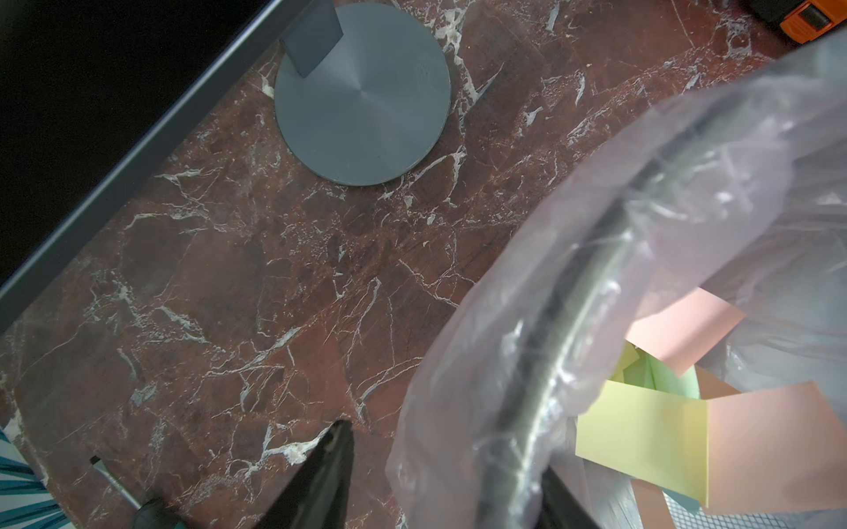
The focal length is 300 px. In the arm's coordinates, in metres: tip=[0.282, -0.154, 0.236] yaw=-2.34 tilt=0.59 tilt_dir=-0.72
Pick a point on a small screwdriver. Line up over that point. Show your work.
Small screwdriver: at (114, 481)
Where the gripper would land: (430, 338)
Gap right in the picture ≈ -0.341 m
Gap up in the picture ≈ -0.142 m
Picture right, in the arm's axes = (cos(yaw), sin(yaw)) = (cos(-2.34), sin(-2.34)) = (-0.696, -0.718)
Picture up, in the arm's axes = (-sin(yaw), cos(yaw)) = (0.718, -0.696)
Move = gap right × picture right + gap up × picture up = -0.341 × (-0.696, -0.718) + (-0.142) × (0.718, -0.696) = (0.135, 0.344) m
Target = tip + move = (0.282, -0.154) + (0.135, 0.344) = (0.417, 0.190) m
Length of the move = √(0.135² + 0.344²) = 0.370 m
Lined up before the move (within 0.02 m)? 0.370 ≥ 0.02, so no
